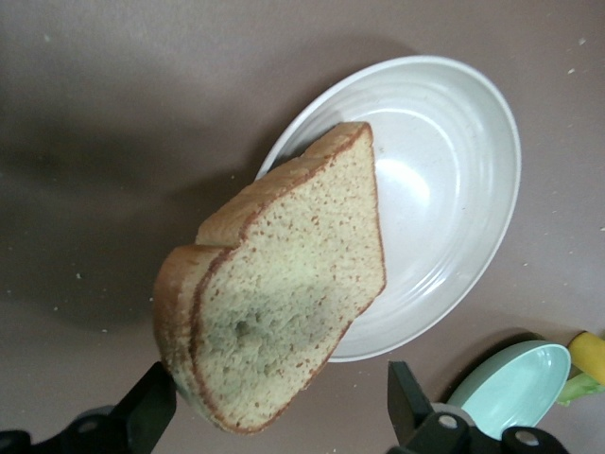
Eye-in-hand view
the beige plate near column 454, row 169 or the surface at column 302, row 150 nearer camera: The surface at column 302, row 150.
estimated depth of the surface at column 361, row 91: 7.1 inches.
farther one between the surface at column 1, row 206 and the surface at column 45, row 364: The surface at column 45, row 364.
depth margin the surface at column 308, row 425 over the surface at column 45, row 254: 5.6 inches.
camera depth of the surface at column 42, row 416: 8.2 inches.
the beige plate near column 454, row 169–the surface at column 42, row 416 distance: 11.4 inches.
